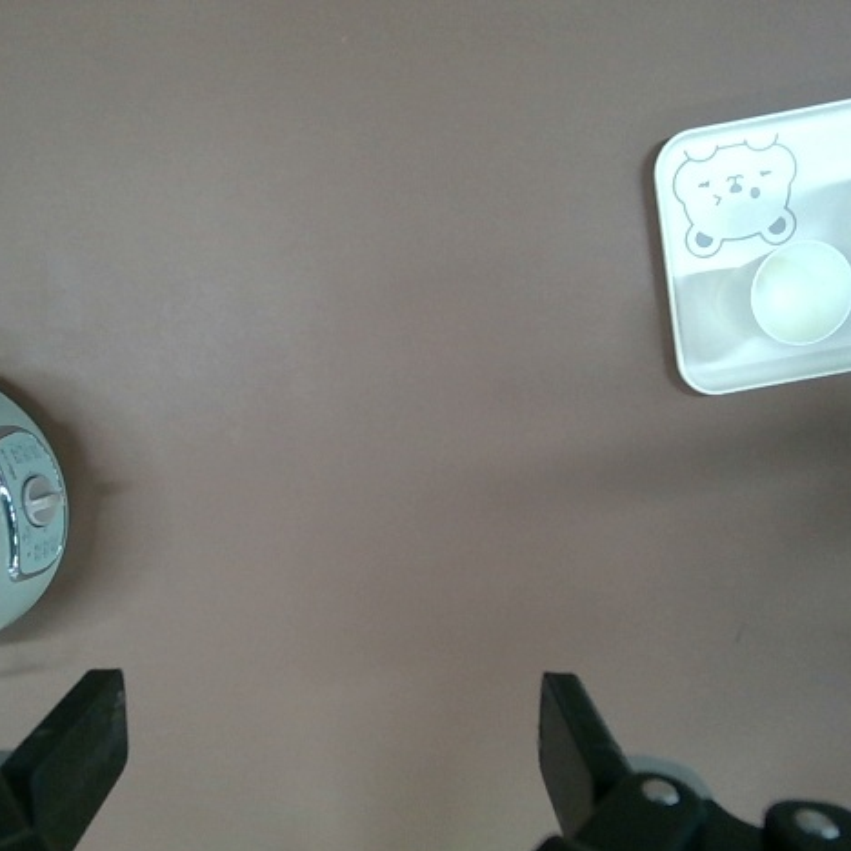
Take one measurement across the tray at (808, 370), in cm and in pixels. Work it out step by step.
Actual size ≈ 22.4 cm
Edge pixels: (794, 110), (840, 373)
Size in pixels = √((840 − 794)² + (373 − 110)²) = 267 px
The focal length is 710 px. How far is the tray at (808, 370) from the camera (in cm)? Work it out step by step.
Distance = focal length × actual size ÷ size in pixels = 710 × 22.4 ÷ 267 = 59.6 cm
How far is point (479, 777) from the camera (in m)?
0.671
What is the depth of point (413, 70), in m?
0.585
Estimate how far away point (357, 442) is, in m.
0.629
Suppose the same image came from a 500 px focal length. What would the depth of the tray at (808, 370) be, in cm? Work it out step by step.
Distance = focal length × actual size ÷ size in pixels = 500 × 22.4 ÷ 267 = 41.9 cm
